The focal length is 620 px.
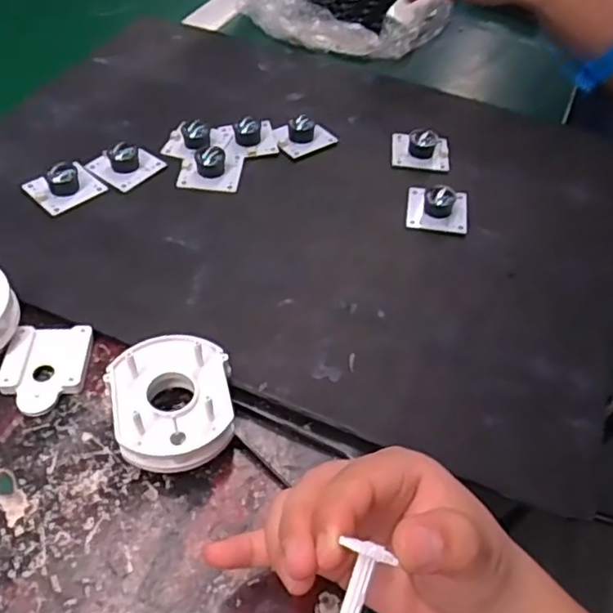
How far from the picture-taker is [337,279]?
403 mm

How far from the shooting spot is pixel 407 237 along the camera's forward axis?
0.437m

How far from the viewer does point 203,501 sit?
309 millimetres

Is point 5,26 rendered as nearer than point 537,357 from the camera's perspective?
No

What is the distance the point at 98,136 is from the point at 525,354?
0.353m

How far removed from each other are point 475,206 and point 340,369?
18.1cm

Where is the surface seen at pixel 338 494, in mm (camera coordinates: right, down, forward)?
(11, 67, 220)

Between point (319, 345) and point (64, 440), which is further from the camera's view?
point (319, 345)

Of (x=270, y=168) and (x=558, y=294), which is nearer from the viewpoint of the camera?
(x=558, y=294)

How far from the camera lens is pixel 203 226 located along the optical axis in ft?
1.407

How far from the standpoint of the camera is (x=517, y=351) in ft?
1.231

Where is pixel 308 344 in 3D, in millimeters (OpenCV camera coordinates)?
(1, 22, 367)

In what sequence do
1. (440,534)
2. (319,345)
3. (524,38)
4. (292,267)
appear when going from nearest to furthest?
(440,534) → (319,345) → (292,267) → (524,38)

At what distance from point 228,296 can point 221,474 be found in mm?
116

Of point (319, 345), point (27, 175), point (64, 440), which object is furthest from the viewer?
point (27, 175)

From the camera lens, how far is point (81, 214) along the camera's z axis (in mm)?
429

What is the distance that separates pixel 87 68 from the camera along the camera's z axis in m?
0.564

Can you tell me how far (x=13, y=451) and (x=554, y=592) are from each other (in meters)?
0.269

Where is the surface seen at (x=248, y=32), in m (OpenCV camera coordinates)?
(-0.059, -0.281, 0.638)

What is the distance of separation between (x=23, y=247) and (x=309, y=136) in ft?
0.753

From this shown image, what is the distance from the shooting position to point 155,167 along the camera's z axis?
46.4 centimetres

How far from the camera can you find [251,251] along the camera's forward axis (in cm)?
41.6

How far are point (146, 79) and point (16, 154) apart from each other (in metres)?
0.150
